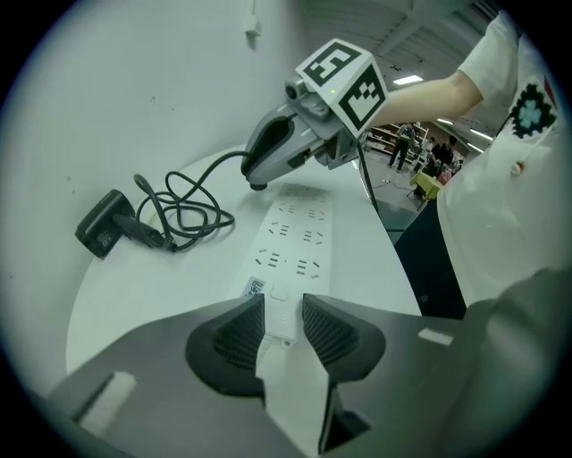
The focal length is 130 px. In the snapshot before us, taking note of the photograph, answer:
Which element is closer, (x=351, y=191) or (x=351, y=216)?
(x=351, y=216)

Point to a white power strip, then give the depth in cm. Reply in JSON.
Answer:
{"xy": [294, 237], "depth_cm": 15.8}

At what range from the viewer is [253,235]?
176 millimetres

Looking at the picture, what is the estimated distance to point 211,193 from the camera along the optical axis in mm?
246

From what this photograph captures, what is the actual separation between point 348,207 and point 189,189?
33.6 cm

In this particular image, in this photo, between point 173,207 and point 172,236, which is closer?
point 172,236

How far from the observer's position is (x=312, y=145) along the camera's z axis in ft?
0.424

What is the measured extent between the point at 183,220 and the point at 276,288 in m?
0.190

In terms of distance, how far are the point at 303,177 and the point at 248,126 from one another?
58.0 centimetres

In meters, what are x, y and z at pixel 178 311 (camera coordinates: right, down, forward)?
(-0.116, 0.091, 0.107)

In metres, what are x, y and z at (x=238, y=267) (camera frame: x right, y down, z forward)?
(-0.054, 0.046, 0.145)

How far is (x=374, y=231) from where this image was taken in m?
0.180

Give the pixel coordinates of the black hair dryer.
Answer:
(105, 224)

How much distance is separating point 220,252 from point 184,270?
51 millimetres

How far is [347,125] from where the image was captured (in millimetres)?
116

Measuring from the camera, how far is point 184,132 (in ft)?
0.961

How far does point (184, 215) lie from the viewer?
204mm

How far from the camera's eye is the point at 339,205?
0.722ft

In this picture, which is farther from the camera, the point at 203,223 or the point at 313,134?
the point at 203,223
